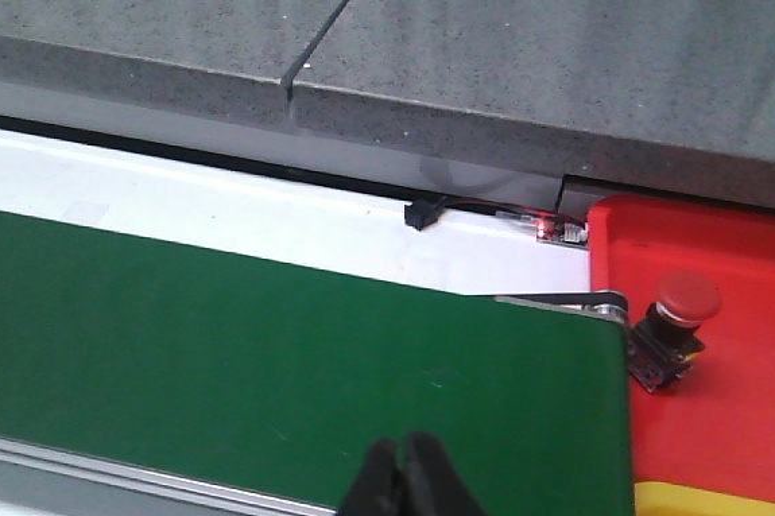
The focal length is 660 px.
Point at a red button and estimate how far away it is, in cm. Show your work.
Pixel: (690, 295)
Edge pixels: (658, 295), (720, 295)
Span in the image = 720 − 658 = 62 px
Actual span ≈ 3.5 cm
Depth = focal length × actual span / span in the image = 660 × 3.5 / 62 = 37.3 cm
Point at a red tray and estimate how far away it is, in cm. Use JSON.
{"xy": [744, 427], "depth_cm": 42.0}
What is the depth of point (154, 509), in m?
0.343
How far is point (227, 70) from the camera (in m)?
0.507
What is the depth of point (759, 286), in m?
0.512
